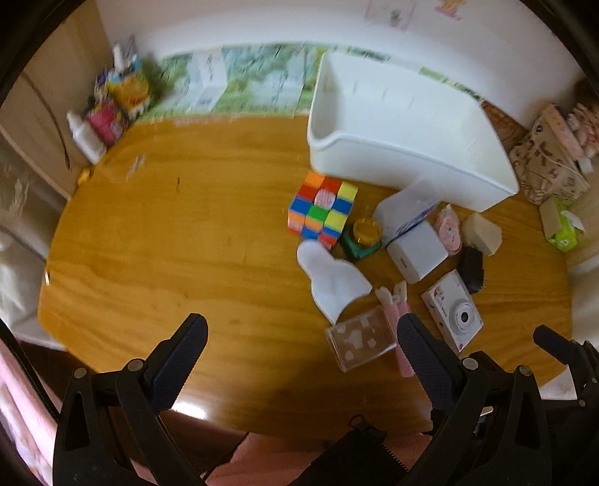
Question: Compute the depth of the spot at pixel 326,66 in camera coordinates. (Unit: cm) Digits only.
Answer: 29.8

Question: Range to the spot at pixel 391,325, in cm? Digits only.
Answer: 23.3

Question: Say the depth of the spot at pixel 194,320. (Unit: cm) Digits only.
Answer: 9.4

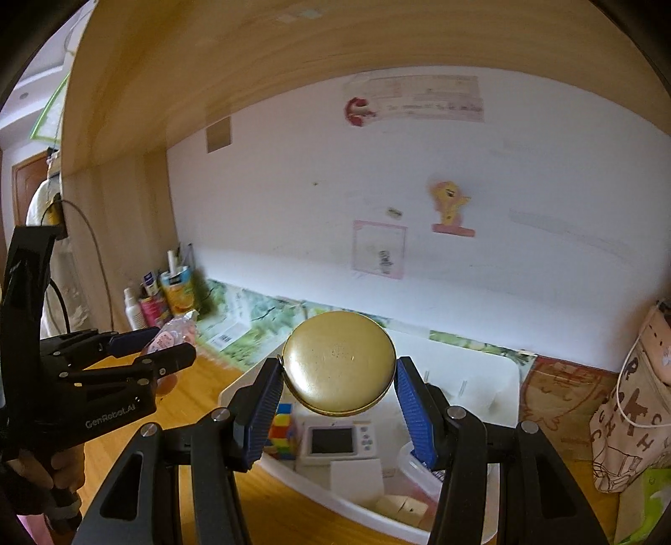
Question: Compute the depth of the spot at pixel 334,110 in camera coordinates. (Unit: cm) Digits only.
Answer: 26.7

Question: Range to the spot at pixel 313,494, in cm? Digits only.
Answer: 19.3

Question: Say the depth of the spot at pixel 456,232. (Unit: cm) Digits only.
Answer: 26.5

